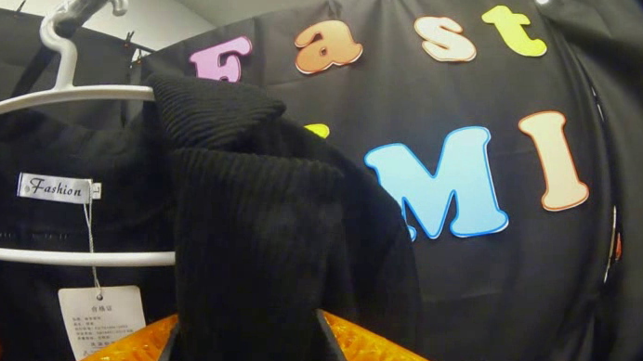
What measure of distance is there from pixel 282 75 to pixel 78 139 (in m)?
0.888

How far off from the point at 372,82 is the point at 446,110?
0.238 m

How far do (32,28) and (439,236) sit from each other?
1757 millimetres

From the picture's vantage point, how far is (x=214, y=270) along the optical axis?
89 mm

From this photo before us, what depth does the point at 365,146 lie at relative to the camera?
2.641 ft

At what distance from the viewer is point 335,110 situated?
0.854m

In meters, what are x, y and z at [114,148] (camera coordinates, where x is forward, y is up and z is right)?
(0.141, 0.022, -0.118)

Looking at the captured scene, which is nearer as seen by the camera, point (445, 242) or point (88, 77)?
point (445, 242)

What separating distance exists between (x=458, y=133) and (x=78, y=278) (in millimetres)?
824

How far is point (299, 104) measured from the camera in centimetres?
89.4

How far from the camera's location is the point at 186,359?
3.48 inches

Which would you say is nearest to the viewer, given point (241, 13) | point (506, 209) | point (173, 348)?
point (173, 348)

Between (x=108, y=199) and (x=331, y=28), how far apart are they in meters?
1.026

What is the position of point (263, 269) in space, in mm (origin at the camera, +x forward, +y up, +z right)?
(92, -33, -18)

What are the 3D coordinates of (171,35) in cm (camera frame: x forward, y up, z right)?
(212.8, 150.6, -125.1)

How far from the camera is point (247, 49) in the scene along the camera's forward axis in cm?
99.1

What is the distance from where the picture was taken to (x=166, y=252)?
0.128 metres

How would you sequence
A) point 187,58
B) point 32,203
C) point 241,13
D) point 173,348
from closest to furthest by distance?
point 173,348
point 32,203
point 187,58
point 241,13

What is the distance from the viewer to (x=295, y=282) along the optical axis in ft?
0.316

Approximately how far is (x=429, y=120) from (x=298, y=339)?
30.54 inches

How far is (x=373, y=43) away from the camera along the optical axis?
2.856ft

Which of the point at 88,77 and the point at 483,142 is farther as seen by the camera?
the point at 88,77

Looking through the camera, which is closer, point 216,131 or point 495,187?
point 216,131
